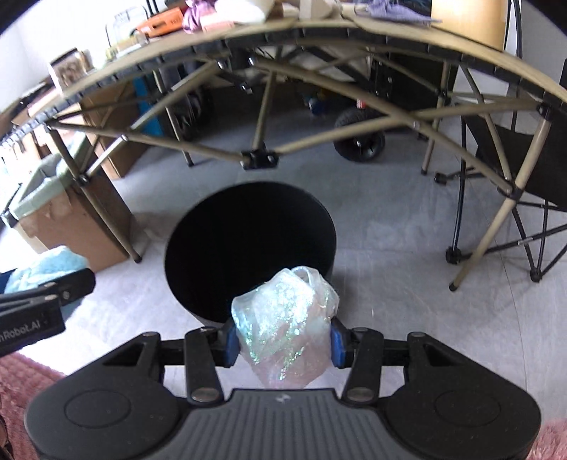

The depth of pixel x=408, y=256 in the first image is 0.597m.
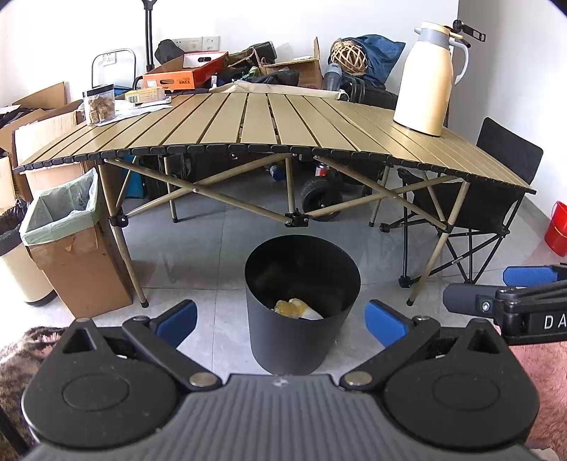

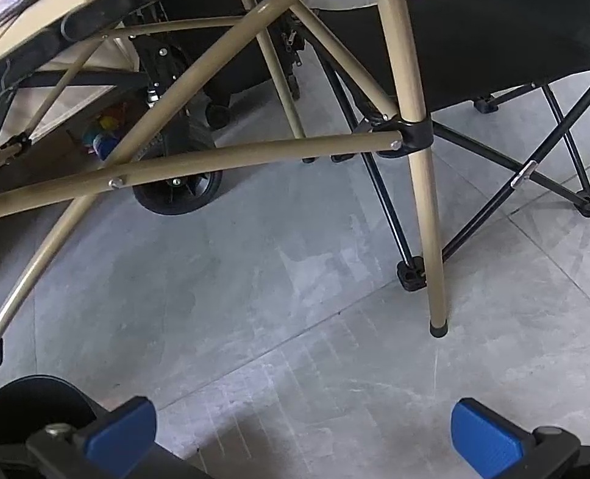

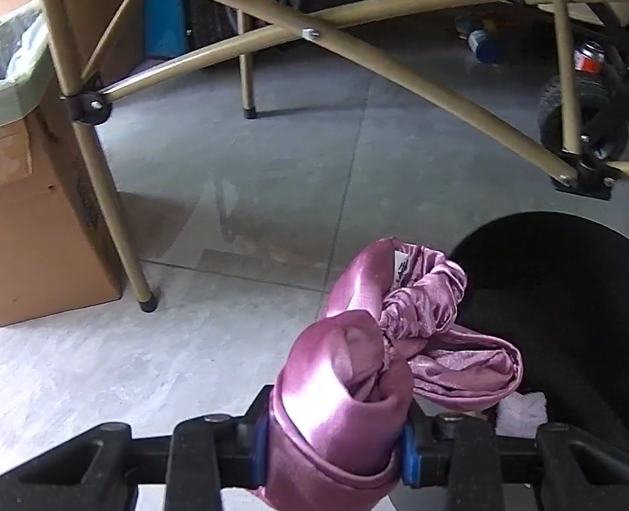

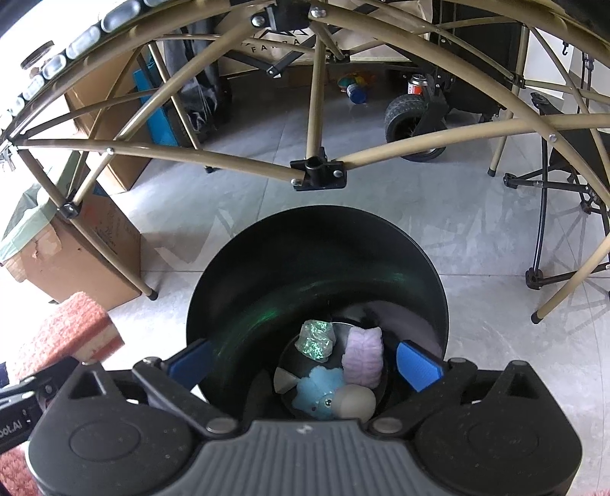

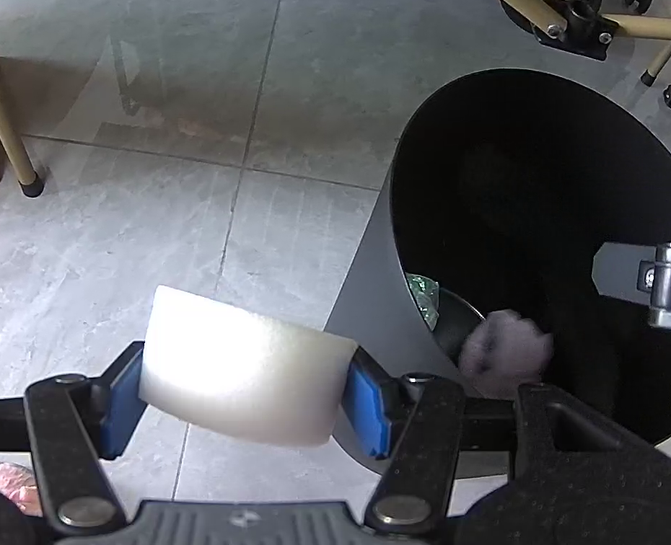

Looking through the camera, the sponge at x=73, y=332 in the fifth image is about 0.143m away.
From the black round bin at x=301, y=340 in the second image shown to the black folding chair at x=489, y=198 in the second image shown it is 0.811m.
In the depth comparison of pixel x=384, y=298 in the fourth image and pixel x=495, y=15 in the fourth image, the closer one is pixel x=384, y=298 in the fourth image.
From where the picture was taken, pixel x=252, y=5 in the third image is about 0.599m away.
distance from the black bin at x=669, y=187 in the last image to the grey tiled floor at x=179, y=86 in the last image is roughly 0.525m
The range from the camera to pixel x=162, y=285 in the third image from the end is 0.618m.
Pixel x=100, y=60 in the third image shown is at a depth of 0.653m.
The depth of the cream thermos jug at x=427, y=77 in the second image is 0.497m.
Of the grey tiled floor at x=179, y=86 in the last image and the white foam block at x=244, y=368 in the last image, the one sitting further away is the grey tiled floor.
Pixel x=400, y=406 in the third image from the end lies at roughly 0.105m from the camera.
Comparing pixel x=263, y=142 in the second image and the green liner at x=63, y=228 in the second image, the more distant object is the green liner at x=63, y=228 in the second image.
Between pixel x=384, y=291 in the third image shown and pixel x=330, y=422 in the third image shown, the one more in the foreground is pixel x=330, y=422 in the third image shown.
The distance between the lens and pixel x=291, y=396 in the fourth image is 0.109m.
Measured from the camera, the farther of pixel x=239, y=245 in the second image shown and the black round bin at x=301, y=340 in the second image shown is pixel x=239, y=245 in the second image shown.
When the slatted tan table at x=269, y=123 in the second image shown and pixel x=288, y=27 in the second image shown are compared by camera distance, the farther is pixel x=288, y=27 in the second image shown.
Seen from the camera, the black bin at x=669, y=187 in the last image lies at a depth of 0.294m.
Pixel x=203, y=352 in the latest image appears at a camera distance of 0.121m.
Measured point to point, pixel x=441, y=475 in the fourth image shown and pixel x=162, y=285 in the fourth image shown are 0.575m apart.
